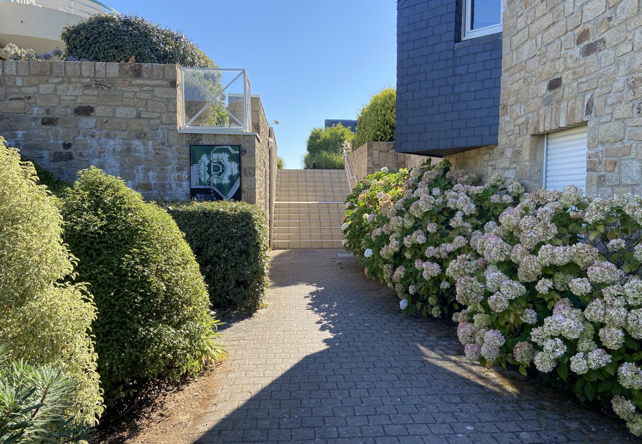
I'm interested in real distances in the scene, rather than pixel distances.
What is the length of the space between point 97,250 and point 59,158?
5036mm

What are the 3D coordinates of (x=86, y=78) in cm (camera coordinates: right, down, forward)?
(-387, -236, 682)

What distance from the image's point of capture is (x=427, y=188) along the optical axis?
5461 millimetres

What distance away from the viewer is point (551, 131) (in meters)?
4.69

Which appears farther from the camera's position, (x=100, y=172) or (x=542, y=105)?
(x=542, y=105)

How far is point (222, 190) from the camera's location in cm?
720

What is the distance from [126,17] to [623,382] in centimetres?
926

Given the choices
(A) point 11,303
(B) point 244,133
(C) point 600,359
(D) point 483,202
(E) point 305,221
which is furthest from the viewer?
(E) point 305,221

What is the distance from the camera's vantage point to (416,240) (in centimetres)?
509

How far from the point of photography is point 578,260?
3.00 meters

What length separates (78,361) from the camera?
210 cm

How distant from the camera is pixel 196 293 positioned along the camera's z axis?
11.4ft

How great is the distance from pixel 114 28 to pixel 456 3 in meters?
6.07

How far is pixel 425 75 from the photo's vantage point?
6.31m

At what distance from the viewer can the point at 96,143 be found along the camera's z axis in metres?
6.97

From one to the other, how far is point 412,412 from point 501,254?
4.94 feet

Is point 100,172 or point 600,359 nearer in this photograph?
point 600,359

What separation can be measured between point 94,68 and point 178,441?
6263 millimetres

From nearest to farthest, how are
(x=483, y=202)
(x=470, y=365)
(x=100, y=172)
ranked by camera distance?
(x=100, y=172)
(x=470, y=365)
(x=483, y=202)

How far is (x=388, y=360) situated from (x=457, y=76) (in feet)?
13.5

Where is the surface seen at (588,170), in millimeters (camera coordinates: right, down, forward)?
(2558, -489, 3961)

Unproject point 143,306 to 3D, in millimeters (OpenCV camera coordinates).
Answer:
(-1287, 612, 3010)

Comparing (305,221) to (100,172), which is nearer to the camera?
(100,172)
